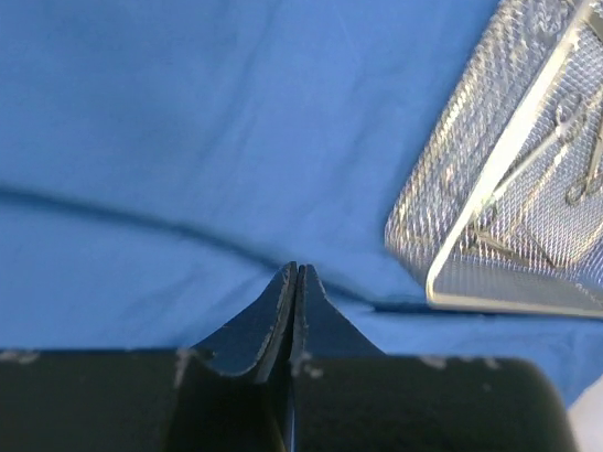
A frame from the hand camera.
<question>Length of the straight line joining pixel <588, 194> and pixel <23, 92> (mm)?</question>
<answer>490mm</answer>
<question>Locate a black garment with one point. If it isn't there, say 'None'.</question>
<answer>None</answer>
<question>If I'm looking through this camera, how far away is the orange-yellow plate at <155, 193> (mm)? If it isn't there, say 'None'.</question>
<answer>None</answer>
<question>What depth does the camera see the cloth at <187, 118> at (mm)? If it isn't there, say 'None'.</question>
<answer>237mm</answer>
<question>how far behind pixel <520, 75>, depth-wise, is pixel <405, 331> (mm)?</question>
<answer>177mm</answer>
